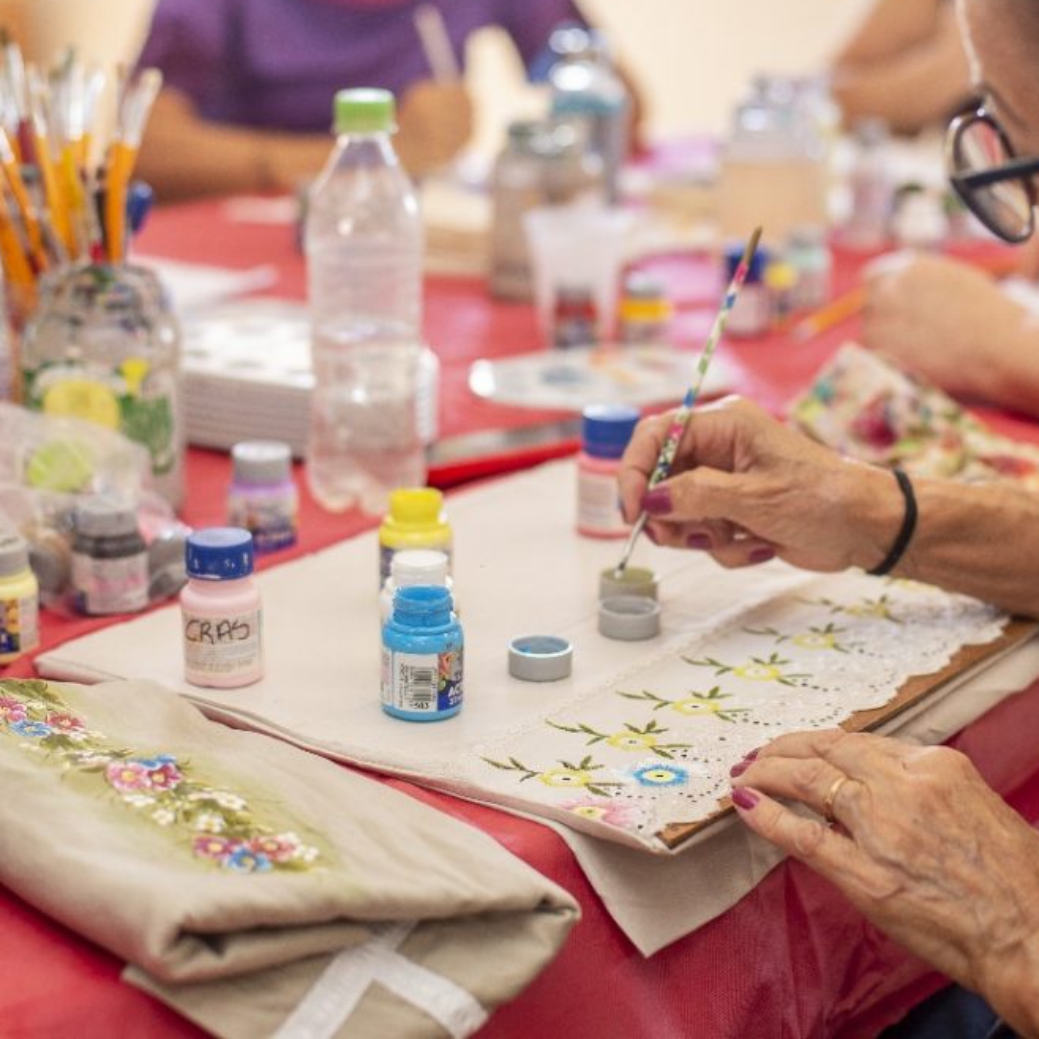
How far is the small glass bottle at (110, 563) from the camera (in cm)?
122.9
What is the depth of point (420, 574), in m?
1.112
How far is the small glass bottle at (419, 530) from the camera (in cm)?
127.1
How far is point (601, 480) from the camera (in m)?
1.407
